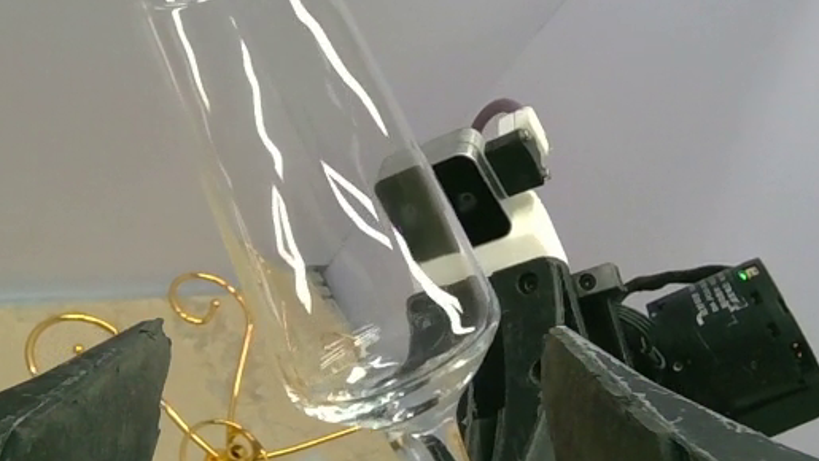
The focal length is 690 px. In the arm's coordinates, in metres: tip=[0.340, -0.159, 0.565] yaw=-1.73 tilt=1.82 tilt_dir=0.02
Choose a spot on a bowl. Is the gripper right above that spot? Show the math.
Bowl: pixel (322, 220)
Where the gripper would land: (343, 350)
Error right in the picture ≈ -0.019 m
Error up in the picture ≈ 0.015 m
Picture right, in the arm's axes = (cos(yaw), sin(yaw)) = (cos(-1.73), sin(-1.73)) = (-0.159, -0.987)
Picture up, in the arm's axes = (-sin(yaw), cos(yaw)) = (0.987, -0.159)
Move = error right · picture right + error up · picture up = -0.019 · (-0.159, -0.987) + 0.015 · (0.987, -0.159) = (0.018, 0.016) m
Goal = tip + move = (0.340, -0.159) + (0.018, 0.016) = (0.358, -0.143) m
Length of the move = √(0.018² + 0.016²) = 0.024 m
Lined up (within 0.02 m)? 0.024 ≥ 0.02, so no
